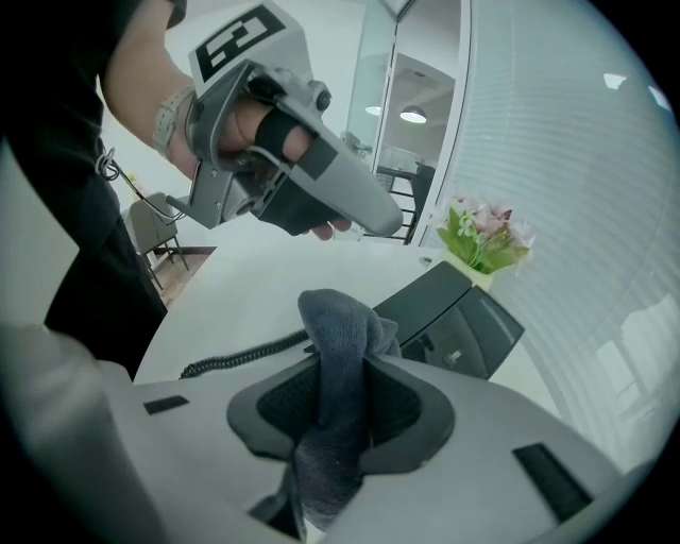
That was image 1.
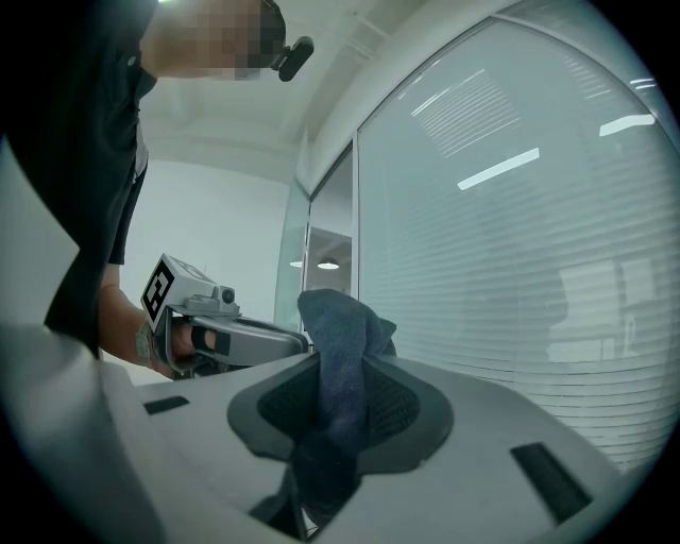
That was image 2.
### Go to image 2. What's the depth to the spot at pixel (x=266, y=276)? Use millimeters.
1461 mm.

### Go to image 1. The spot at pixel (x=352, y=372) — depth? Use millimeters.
92 mm.

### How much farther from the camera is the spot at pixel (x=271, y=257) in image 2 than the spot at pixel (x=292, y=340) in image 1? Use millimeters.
1335 mm.

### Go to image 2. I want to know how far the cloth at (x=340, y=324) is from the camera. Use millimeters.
100 mm.

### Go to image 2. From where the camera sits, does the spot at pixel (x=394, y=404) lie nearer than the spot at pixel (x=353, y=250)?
Yes.

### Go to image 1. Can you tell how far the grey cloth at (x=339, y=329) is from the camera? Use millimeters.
100 mm.

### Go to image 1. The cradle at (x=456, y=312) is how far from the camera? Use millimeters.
135 mm.

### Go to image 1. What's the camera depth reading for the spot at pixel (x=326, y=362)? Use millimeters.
94 mm.

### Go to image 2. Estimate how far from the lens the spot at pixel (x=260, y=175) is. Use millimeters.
1547 mm.

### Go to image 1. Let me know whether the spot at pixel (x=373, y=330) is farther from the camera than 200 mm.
No.

